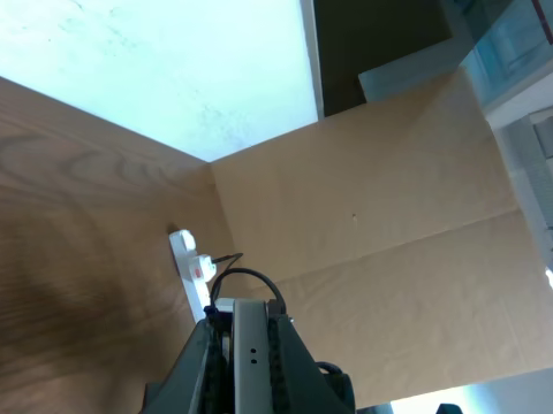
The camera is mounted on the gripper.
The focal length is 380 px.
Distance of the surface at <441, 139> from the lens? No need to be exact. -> about 1044 mm
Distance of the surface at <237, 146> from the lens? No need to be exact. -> about 1098 mm
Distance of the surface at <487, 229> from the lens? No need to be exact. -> about 1019 mm
